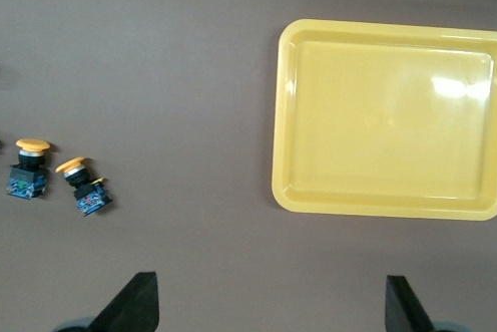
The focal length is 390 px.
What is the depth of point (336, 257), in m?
0.57
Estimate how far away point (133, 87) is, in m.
0.56
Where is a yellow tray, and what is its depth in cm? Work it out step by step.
Location: (394, 118)
Edges: (390, 216), (400, 25)
Apparent size = √((400 − 390)² + (216 − 25)²) = 191 px
Actual size ≈ 26.4 cm
Distance = focal length × actual size ÷ apparent size = 390 × 26.4 ÷ 191 = 53.9 cm
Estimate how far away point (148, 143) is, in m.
0.56
